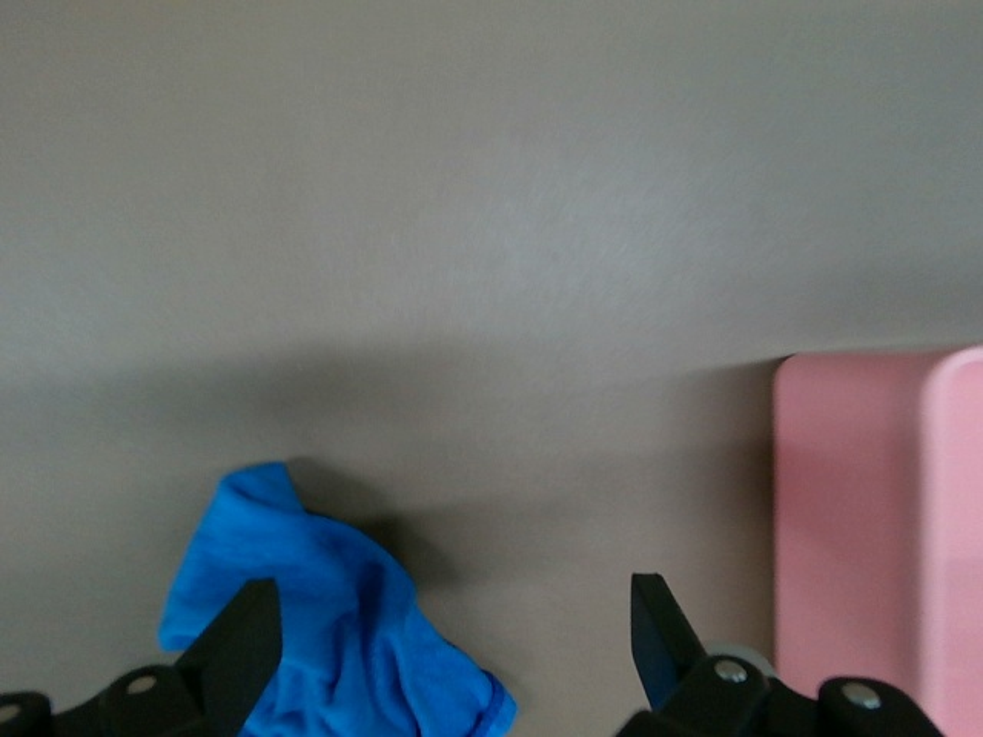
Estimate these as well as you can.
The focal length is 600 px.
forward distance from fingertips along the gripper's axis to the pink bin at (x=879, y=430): 3 centimetres
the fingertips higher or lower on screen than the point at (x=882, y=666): Higher
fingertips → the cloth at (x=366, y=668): 9 centimetres
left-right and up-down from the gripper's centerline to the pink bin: Right 13 centimetres, up 4 centimetres
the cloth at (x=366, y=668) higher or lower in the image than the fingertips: Lower
